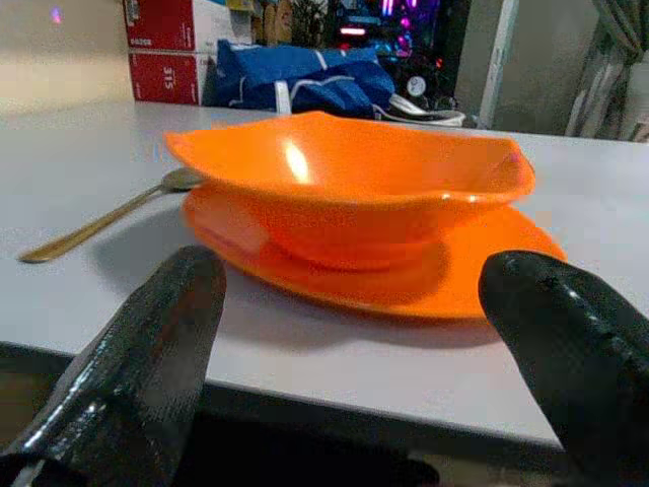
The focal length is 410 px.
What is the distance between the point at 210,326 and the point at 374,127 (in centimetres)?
23.8

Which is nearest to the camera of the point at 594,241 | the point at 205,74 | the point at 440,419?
the point at 440,419

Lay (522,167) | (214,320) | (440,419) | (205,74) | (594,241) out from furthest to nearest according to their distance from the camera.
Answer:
(205,74)
(594,241)
(522,167)
(440,419)
(214,320)

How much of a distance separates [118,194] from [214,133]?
0.370 ft

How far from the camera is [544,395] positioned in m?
0.078

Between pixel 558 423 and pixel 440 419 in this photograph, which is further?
pixel 440 419

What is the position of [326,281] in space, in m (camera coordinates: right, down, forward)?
(0.001, 0.020, 0.195)

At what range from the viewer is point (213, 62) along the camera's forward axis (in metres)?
0.869

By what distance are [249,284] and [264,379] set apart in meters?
0.062

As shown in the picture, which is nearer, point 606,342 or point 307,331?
point 606,342

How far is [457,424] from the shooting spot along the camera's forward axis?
133 mm

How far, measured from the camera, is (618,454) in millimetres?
62

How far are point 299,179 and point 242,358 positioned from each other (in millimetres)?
157

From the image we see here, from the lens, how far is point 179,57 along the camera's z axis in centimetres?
81.5

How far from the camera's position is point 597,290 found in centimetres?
7.0

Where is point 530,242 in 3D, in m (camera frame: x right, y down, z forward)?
(0.122, 0.003, 0.240)

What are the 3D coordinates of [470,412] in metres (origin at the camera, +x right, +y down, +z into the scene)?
(0.049, 0.059, 0.138)

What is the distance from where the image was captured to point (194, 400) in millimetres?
79

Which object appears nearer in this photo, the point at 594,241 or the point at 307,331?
the point at 307,331

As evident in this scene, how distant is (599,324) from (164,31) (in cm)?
92.1

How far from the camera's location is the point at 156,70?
0.831 metres

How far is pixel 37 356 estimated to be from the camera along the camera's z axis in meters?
0.159

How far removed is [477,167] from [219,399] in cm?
19.3
